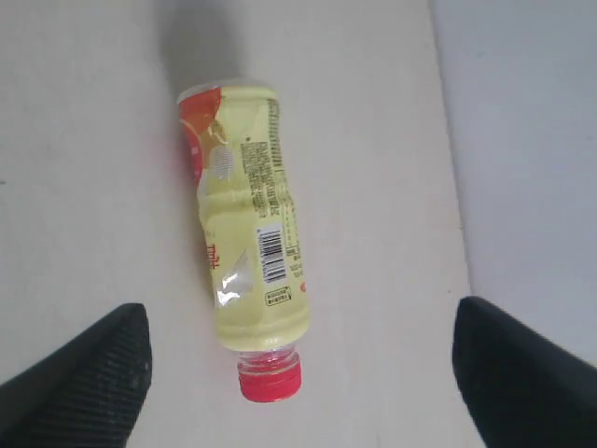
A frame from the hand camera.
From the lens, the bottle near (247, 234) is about 27.1 cm away.
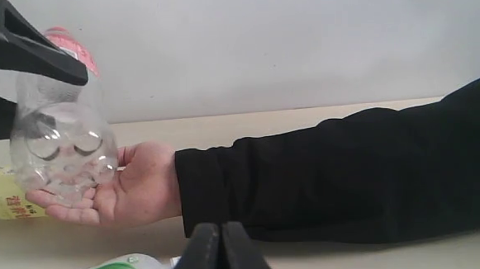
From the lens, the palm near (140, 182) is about 35.6 cm away.
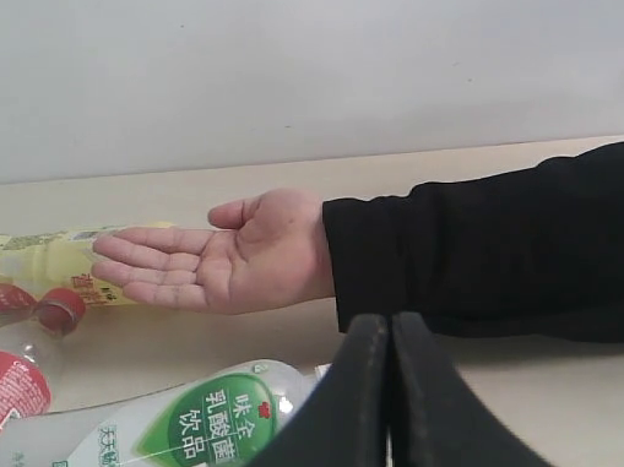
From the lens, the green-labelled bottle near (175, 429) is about 28.5 cm away.
